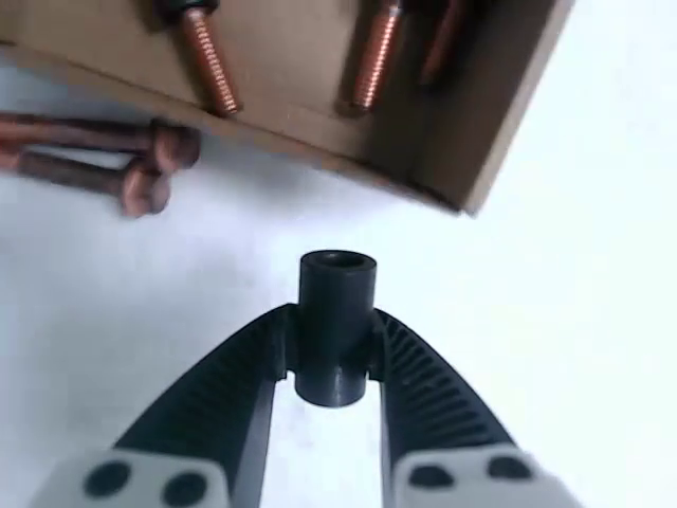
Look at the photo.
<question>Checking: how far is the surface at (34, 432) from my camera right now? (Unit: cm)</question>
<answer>Estimated at 19.4 cm.</answer>
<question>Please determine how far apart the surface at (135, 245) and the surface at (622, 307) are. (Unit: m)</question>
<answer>They're about 0.178 m apart.</answer>
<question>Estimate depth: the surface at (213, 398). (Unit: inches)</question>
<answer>Around 3.7 in.</answer>
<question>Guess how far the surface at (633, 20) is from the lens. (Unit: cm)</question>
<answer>About 14.8 cm from the camera.</answer>
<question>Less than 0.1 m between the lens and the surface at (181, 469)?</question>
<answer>Yep</answer>
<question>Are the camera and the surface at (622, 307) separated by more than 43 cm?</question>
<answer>Nope</answer>
